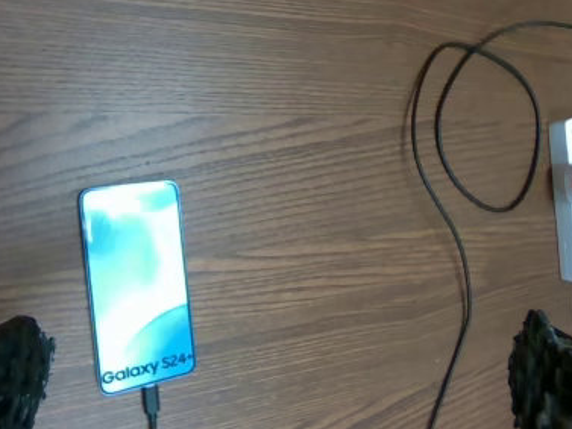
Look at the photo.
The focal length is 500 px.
The gripper tips — how far from the phone seen at [128, 212]? 31.3 centimetres.
